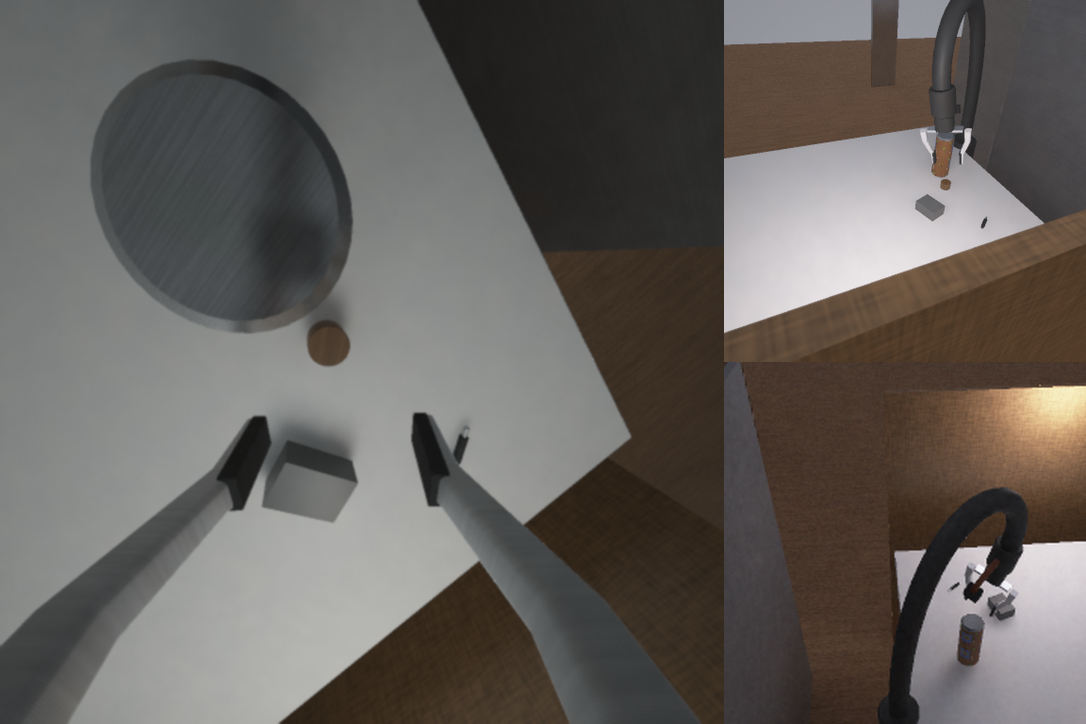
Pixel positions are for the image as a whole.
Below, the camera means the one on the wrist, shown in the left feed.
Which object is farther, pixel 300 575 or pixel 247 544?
pixel 300 575

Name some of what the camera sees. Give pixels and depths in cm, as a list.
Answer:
- block (310, 483): 21.6 cm
- plug (460, 445): 26.3 cm
- can (221, 197): 5.7 cm
- cylinder (327, 343): 19.0 cm

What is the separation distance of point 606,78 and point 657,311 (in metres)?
1.16

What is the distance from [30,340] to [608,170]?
2.471 ft

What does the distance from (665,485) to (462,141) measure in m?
2.35

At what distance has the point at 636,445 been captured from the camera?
55.44 inches

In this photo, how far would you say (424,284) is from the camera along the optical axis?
21.1cm

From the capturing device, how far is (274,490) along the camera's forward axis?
0.21 m

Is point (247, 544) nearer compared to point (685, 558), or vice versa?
point (247, 544)

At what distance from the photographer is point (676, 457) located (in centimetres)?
152.0

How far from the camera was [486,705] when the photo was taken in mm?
378

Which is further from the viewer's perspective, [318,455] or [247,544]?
[247,544]

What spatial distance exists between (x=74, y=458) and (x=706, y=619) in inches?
25.37

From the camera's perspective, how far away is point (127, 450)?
0.674 feet

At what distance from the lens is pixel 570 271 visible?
38.70 inches

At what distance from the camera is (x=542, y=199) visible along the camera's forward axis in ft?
2.01

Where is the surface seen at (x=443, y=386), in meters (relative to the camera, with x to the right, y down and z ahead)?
(0.072, 0.022, 0.246)

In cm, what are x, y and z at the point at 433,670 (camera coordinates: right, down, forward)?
(11.3, 48.7, 43.8)
